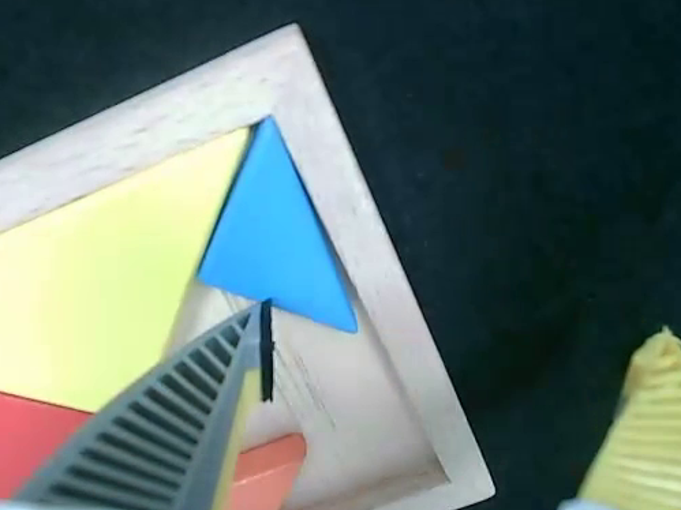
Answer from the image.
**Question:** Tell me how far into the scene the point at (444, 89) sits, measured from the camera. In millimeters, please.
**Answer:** 113 mm

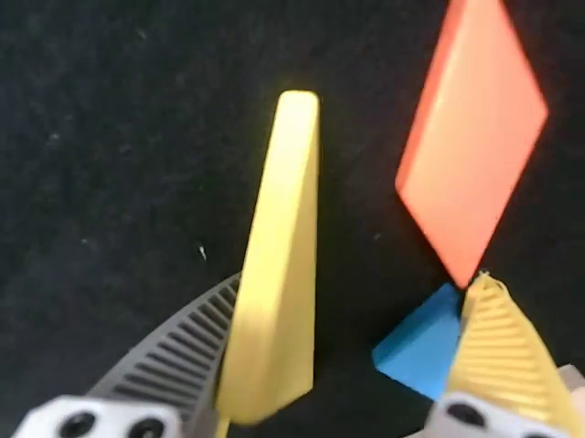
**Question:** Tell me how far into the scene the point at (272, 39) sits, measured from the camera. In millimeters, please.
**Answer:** 84 mm

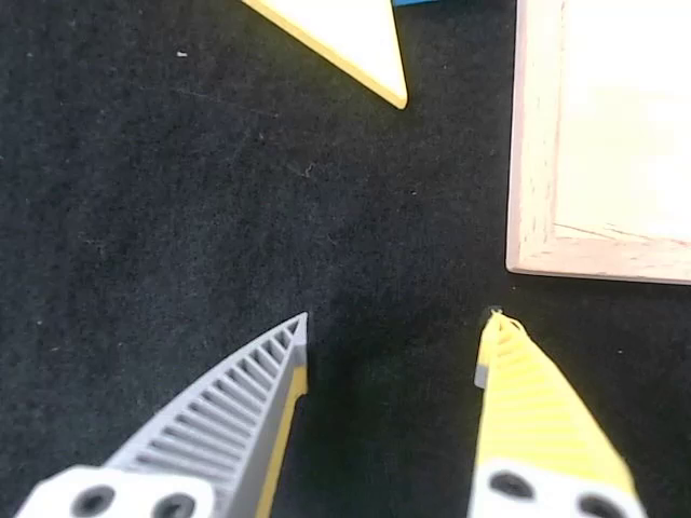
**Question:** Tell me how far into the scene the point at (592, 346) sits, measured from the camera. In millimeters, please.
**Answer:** 135 mm

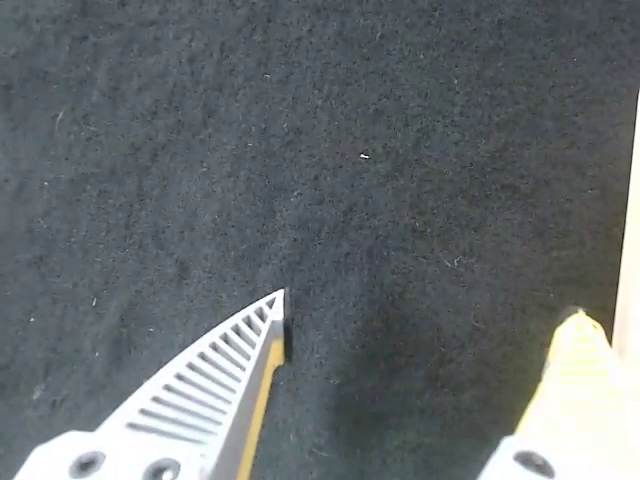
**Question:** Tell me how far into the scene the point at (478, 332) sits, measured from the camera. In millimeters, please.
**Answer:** 145 mm

